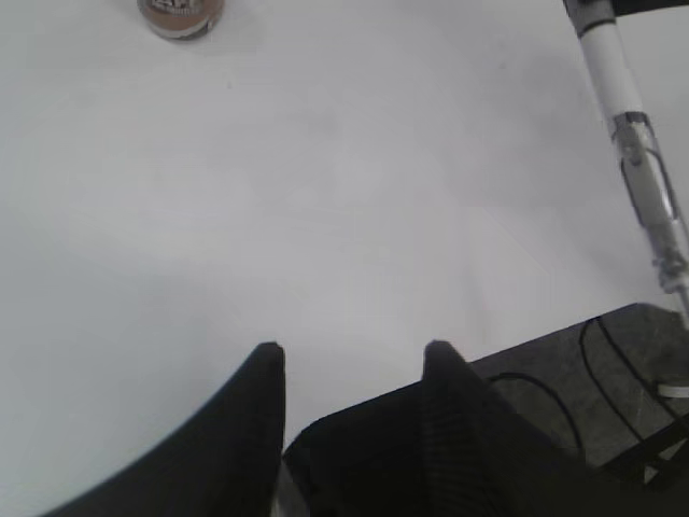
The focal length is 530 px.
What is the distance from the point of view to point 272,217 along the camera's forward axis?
395 mm

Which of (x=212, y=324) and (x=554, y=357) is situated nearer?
(x=212, y=324)

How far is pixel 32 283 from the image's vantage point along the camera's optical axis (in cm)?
35.0

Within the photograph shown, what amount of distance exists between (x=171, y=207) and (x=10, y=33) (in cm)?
15.1

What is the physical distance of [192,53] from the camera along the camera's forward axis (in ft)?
1.257

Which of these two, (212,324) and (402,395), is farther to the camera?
(402,395)

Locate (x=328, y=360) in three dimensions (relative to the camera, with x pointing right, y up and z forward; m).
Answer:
(-0.012, -0.091, 0.403)

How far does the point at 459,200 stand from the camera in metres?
0.438

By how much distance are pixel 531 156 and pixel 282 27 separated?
23.2cm

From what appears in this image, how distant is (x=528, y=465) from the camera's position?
72 millimetres

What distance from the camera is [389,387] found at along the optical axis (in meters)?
0.417

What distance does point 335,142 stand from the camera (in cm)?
41.0

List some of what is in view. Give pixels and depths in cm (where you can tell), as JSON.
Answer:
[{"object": "coffee", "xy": [181, 13]}, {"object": "desk", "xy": [323, 194], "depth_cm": 40.7}, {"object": "pen", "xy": [635, 162]}]

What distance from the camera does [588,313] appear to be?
18.48 inches

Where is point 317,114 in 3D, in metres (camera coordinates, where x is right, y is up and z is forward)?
(-0.022, 0.097, 0.407)

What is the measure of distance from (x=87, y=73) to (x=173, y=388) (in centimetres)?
22.4

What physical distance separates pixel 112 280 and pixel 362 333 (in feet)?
0.604

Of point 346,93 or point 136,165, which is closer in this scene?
point 136,165
